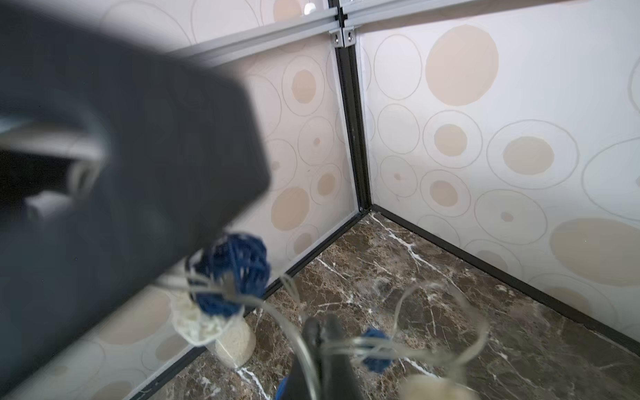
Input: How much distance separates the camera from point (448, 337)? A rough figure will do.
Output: 373 millimeters
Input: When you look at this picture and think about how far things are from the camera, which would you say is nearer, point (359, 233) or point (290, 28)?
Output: point (290, 28)
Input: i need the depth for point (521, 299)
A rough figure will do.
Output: 392 millimeters
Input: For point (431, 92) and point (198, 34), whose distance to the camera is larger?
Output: point (431, 92)
